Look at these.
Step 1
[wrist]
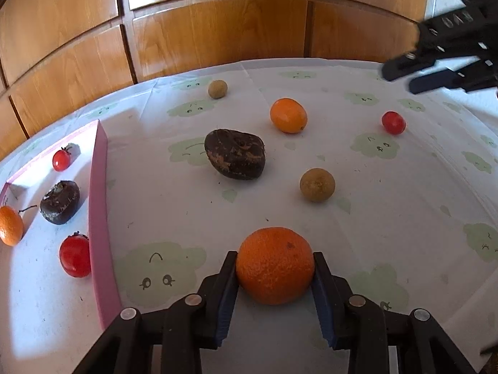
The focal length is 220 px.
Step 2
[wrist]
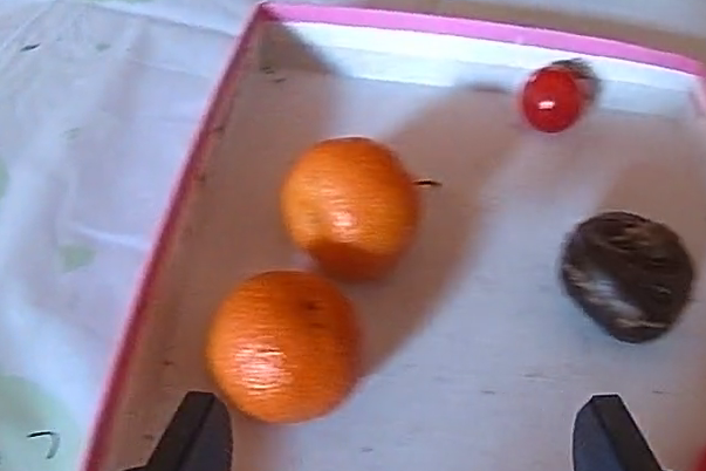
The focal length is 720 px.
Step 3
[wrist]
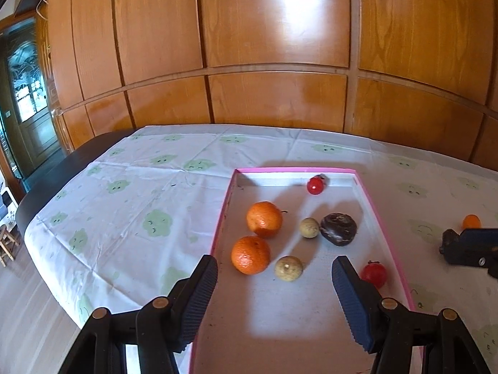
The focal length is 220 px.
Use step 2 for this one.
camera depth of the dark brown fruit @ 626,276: 20.1 cm
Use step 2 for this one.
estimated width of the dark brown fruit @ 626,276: 4.2 cm
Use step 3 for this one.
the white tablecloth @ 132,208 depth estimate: 31.6 cm
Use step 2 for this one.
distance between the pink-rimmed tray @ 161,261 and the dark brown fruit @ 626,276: 13.1 cm
